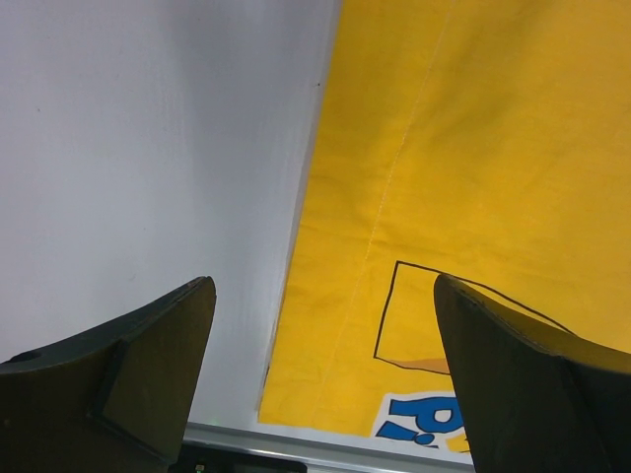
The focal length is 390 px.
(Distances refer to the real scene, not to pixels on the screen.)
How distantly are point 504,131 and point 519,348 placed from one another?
5.05 inches

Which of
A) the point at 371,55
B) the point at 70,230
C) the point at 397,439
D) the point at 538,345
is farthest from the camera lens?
the point at 397,439

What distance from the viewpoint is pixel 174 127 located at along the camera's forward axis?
0.189 meters

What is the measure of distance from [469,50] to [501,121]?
36mm

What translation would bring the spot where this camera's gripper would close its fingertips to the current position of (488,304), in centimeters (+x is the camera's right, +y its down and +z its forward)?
(4.7, 0.0, -4.0)

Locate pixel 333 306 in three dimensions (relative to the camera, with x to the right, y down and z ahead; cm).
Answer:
(0.8, 4.5, 24.8)

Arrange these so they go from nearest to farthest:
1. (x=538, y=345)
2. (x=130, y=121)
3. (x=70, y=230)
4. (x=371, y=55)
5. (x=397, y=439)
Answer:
(x=538, y=345) < (x=371, y=55) < (x=130, y=121) < (x=70, y=230) < (x=397, y=439)

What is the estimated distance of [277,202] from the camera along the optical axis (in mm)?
209

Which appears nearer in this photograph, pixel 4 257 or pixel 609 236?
pixel 609 236

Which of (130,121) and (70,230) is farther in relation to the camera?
(70,230)

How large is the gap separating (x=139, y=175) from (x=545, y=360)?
0.656 feet

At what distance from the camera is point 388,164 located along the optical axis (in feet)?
0.629

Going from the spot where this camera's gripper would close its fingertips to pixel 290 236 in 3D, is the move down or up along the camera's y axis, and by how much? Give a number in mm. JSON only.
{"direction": "up", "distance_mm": 20}

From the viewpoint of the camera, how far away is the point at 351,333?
0.855 ft

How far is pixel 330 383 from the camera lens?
29.3cm

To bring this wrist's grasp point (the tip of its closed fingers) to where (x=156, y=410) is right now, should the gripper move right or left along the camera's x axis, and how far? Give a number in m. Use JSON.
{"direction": "left", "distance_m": 0.044}

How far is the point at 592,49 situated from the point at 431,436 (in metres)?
0.300

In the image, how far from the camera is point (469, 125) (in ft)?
0.587

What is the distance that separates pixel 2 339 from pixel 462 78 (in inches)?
14.08

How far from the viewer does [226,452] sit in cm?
36.0

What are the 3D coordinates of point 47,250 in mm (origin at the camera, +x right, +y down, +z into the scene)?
(-170, 8, 237)

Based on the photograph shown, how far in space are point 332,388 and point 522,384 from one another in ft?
0.761

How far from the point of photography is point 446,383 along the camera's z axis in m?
0.286

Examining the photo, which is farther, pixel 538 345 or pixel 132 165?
pixel 132 165

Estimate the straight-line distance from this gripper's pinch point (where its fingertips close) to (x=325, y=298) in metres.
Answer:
0.096

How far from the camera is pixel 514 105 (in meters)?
0.173

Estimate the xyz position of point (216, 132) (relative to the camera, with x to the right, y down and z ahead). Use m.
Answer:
(-0.051, -0.051, 0.189)
